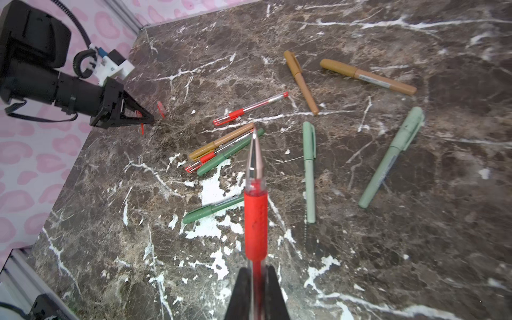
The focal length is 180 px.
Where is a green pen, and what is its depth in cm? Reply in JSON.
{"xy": [415, 120], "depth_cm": 22.2}
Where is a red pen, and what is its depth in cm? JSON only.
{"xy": [233, 115], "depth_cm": 33.8}
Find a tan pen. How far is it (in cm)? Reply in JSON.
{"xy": [328, 63], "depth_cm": 29.2}
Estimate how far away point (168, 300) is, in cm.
28.0
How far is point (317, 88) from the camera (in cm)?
29.9
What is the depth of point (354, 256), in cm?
21.3
